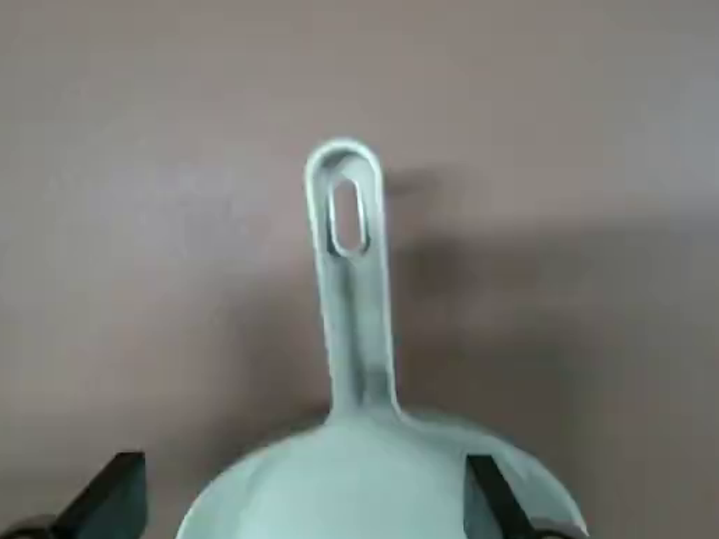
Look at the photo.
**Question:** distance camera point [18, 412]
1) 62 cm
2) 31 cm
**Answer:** 2

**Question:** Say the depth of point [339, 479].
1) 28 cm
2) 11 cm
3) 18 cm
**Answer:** 1

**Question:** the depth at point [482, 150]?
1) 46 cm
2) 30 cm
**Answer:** 2

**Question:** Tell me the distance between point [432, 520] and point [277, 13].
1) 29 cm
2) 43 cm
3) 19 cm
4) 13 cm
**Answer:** 1

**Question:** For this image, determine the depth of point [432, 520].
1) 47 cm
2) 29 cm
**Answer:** 2

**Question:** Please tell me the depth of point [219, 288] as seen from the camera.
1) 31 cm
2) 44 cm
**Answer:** 1

